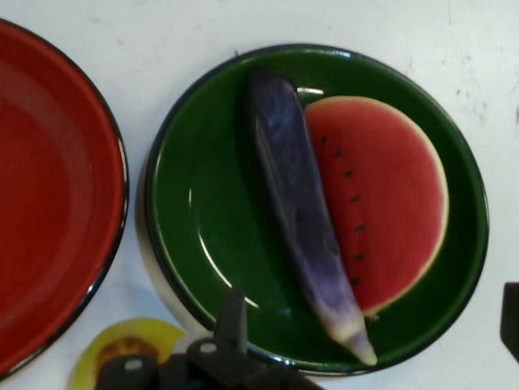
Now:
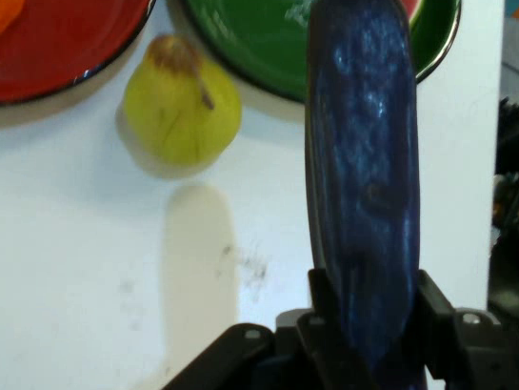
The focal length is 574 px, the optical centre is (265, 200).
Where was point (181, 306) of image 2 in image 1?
out of view
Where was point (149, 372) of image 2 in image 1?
out of view
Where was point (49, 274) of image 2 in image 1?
out of view
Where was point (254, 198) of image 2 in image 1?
out of view
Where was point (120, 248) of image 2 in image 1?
out of view
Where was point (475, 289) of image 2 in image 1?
out of view
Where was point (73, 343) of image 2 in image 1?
out of view
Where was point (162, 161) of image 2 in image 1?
out of view
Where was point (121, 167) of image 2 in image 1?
out of view
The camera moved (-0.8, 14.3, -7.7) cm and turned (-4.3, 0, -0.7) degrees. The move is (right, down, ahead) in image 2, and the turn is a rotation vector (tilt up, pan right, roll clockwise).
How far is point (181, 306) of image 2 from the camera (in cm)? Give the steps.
Match in image 1: out of view, so can't triangulate
Estimated depth ≈ 38.6 cm
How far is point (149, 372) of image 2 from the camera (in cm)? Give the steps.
Match in image 1: out of view, so can't triangulate
Estimated depth ≈ 37.1 cm
